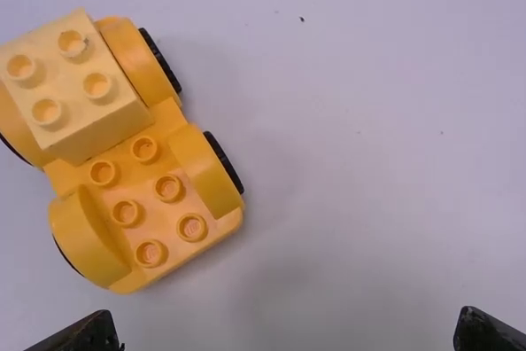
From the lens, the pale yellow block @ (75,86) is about 10.5 cm away.
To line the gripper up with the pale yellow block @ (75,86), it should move 6.5 cm to the left and 5.9 cm up.
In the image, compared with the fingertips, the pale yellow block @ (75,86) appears higher.
